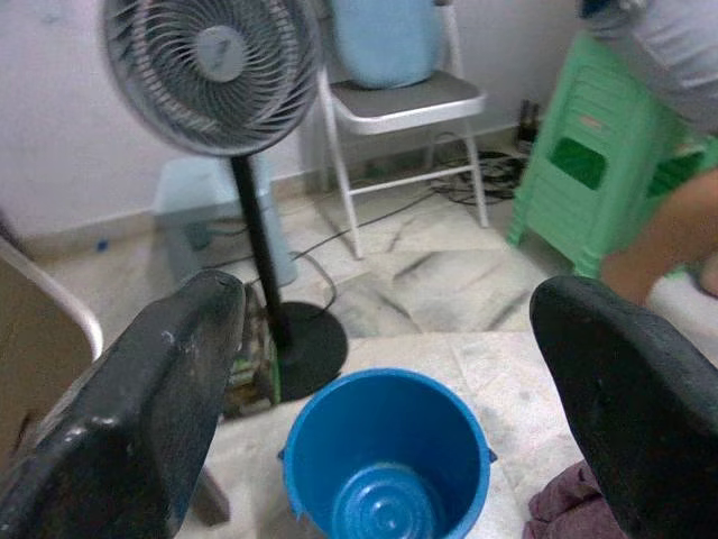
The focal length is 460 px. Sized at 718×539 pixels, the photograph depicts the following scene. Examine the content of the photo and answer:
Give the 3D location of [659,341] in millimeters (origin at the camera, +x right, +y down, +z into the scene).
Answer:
(44, 10, 67)

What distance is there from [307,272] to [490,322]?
0.490 meters

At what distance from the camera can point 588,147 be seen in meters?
0.964

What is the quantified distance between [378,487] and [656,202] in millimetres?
813

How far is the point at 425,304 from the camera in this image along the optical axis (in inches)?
44.10

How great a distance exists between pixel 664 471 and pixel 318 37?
628mm

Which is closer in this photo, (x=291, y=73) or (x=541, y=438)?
(x=291, y=73)

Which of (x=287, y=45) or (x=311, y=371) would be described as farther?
(x=311, y=371)

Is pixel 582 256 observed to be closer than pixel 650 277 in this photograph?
No

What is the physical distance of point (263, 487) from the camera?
0.817 metres

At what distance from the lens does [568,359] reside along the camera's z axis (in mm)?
88

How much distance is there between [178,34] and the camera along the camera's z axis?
1.768 ft

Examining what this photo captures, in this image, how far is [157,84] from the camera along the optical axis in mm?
552

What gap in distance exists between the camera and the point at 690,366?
0.205ft

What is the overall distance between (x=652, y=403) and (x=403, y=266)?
3.842 ft

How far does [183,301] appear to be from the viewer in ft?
0.256

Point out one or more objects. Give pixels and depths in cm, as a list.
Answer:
- bucket (387, 473): 81.2 cm

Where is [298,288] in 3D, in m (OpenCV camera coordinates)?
(-0.162, 0.045, 1.189)
